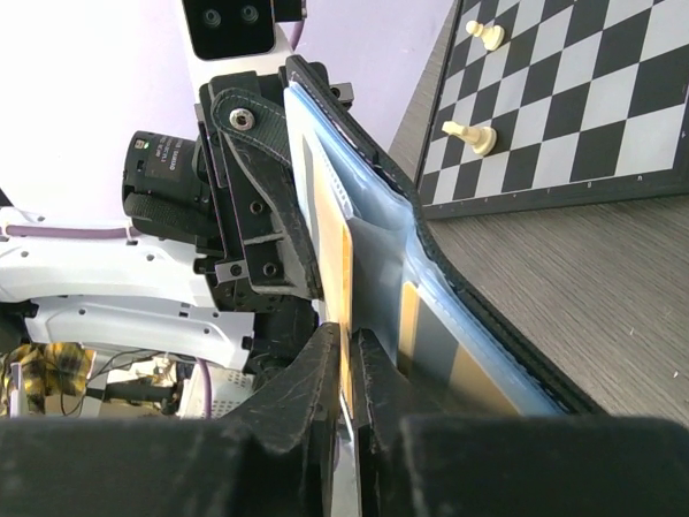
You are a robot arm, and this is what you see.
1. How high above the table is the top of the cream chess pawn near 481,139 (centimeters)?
5.8 cm
